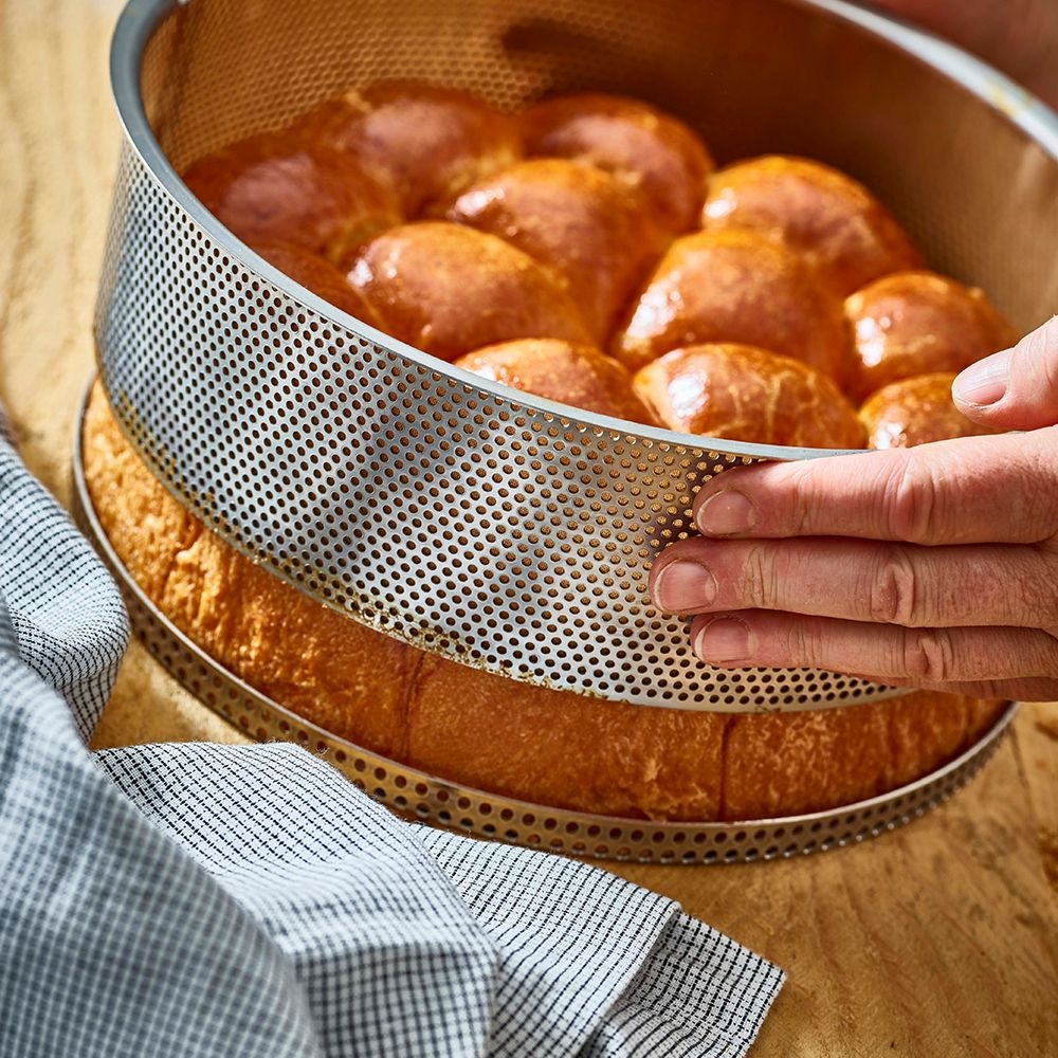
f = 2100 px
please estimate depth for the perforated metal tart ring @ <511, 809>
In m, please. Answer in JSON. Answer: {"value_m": 0.475}
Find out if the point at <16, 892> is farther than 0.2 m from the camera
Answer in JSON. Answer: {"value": true}
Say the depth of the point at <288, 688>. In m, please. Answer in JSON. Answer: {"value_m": 0.481}
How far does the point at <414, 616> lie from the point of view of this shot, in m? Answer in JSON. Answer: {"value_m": 0.460}
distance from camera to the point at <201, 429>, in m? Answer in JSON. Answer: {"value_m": 0.472}
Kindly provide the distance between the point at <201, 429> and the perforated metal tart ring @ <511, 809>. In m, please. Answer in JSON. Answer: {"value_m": 0.111}
